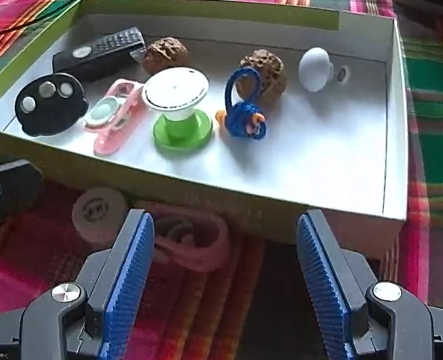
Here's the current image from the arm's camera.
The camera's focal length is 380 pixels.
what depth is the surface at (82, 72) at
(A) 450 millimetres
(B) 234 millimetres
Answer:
B
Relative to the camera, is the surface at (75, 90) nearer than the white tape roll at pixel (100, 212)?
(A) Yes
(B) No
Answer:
B
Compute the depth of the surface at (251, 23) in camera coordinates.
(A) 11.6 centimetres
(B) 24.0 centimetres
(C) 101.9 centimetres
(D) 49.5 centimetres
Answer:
B
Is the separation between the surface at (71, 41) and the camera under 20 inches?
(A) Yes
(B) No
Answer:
A
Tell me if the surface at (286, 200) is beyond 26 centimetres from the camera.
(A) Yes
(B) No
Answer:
B
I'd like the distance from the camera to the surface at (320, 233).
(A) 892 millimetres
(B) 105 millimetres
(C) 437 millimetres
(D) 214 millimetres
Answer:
B
